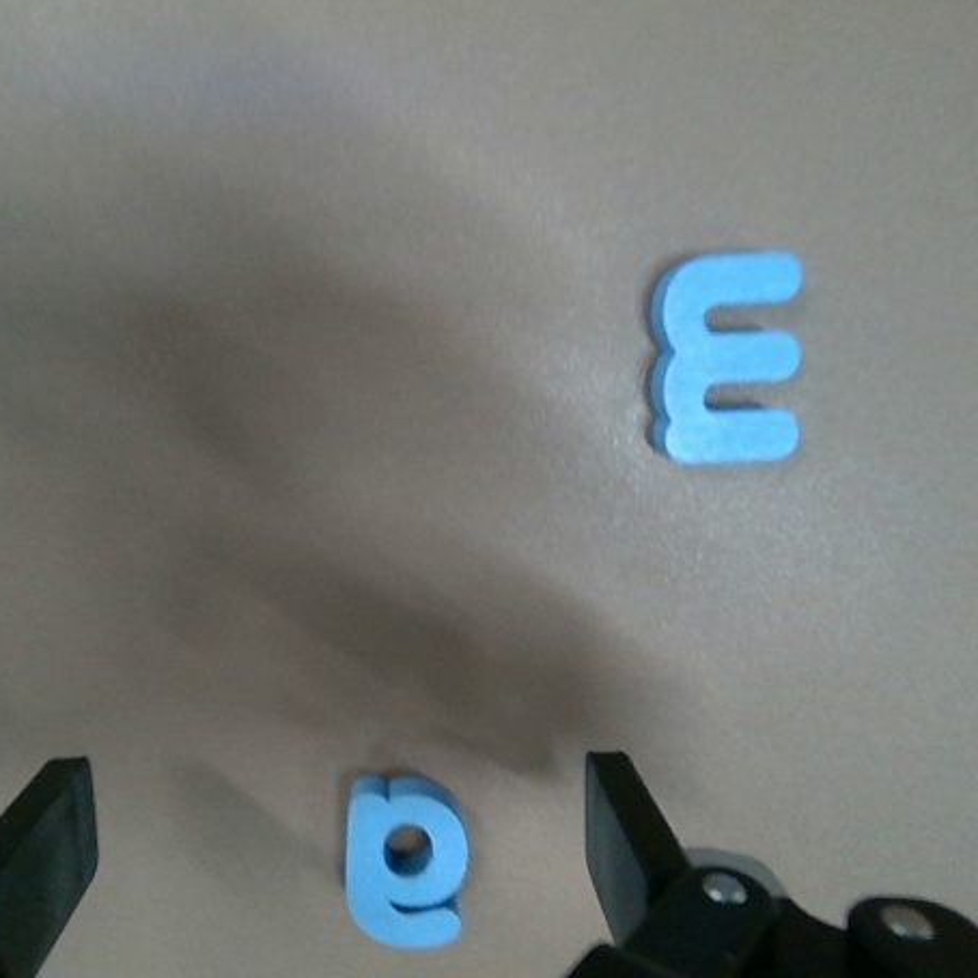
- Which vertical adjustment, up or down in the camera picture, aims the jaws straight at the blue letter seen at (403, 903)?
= down
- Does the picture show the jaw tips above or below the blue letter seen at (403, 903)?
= above
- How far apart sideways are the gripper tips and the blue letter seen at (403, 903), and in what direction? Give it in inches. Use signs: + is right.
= 0.5
